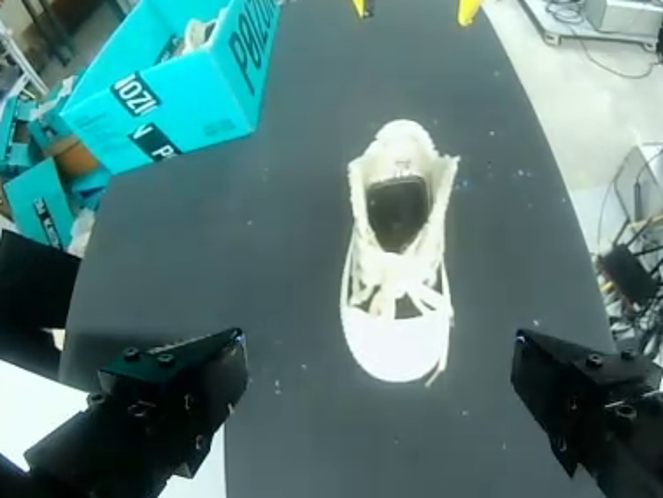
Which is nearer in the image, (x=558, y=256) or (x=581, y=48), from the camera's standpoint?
(x=558, y=256)

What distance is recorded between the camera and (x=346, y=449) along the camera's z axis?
0.301 m

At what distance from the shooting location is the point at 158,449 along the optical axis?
65mm

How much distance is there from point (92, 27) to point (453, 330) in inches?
168.12

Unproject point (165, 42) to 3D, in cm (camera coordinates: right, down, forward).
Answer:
(-38.8, -44.0, 67.3)

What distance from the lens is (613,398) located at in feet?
0.188

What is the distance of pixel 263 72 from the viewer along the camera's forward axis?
0.554 m

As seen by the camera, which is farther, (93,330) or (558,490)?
(93,330)

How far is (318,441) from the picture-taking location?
310 millimetres

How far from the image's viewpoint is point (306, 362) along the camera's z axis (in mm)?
347

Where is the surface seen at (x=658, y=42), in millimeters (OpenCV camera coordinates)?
(1820, -1137, 1215)

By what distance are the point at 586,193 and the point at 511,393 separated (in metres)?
1.013

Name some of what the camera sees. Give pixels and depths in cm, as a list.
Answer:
- teal shoebox [183,74]: 39.9 cm
- shoe [400,251]: 29.7 cm

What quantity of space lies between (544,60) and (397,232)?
169.3cm

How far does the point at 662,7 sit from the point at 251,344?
237.9 centimetres

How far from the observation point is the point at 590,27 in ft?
4.355

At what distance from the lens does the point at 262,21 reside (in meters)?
0.559

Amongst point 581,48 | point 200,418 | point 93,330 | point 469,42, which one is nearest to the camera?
point 200,418
